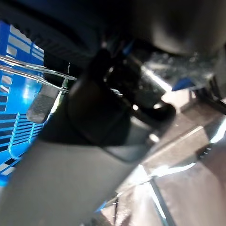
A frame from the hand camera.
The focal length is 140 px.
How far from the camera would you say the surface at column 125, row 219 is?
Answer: 71.3 centimeters
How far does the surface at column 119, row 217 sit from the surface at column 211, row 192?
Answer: 45.9 centimeters
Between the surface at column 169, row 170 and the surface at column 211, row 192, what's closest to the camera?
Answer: The surface at column 211, row 192
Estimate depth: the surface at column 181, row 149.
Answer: 69.7 centimeters
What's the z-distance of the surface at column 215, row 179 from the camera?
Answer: 65.0 centimeters
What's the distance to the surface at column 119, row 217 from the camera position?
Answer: 73.0 centimeters
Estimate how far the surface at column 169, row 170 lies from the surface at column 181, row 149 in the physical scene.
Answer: 14.8 centimeters
